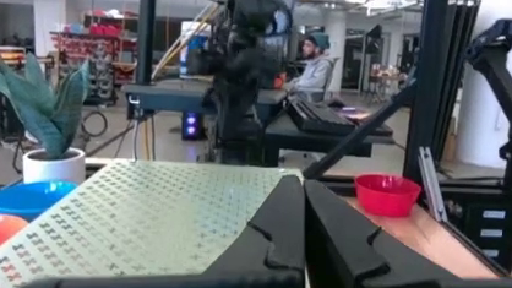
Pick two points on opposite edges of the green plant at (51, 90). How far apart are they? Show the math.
True size ≈ 12.9 cm
Edges: (18, 116), (87, 65)
Size in the image = √((87 - 18)² + (116 - 65)²) = 86 px
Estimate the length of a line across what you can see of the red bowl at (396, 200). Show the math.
True size ≈ 9.3 cm
Edges: (355, 192), (416, 198)
Size in the image = √((416 - 355)² + (198 - 192)²) = 61 px
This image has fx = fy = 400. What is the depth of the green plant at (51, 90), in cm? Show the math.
Distance = focal length × true size / size in the image = 400 × 12.9 / 86 = 60.0 cm
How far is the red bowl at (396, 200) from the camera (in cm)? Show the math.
Distance = focal length × true size / size in the image = 400 × 9.3 / 61 = 61.0 cm
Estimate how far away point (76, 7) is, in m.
4.36
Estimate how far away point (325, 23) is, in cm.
405.9
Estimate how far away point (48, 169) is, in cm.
64.2
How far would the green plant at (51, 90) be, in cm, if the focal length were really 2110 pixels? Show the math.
Distance = focal length × true size / size in the image = 2110 × 12.9 / 86 = 316.5 cm
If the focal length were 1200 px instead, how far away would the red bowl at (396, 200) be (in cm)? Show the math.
Distance = focal length × true size / size in the image = 1200 × 9.3 / 61 = 183.0 cm
